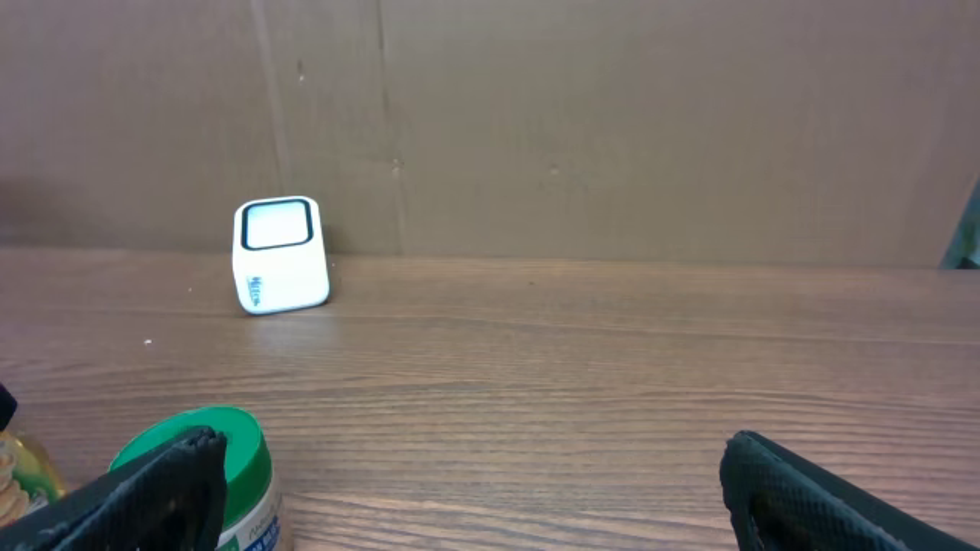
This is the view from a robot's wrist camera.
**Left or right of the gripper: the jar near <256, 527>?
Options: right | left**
left

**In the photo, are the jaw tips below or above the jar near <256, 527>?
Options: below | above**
above

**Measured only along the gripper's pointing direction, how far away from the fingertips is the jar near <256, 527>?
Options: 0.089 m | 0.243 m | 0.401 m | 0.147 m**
0.089 m

